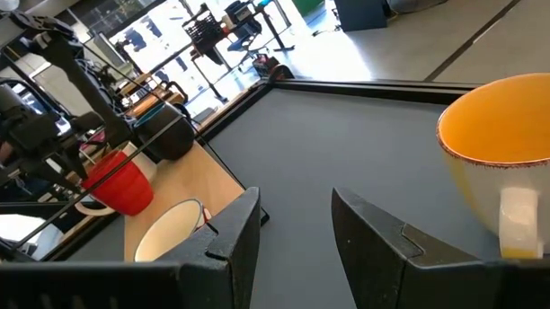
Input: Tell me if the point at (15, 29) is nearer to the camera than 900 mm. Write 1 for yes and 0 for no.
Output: 1
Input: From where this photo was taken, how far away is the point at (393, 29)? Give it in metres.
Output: I'd estimate 2.800 m.
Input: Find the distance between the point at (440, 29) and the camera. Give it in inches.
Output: About 90.6 in from the camera.
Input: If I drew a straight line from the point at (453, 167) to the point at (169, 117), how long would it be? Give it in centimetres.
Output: Roughly 55.4 cm in a straight line.
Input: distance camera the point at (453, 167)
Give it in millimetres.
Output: I'd say 197 mm.
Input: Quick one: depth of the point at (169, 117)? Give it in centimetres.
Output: Depth: 62.1 cm.
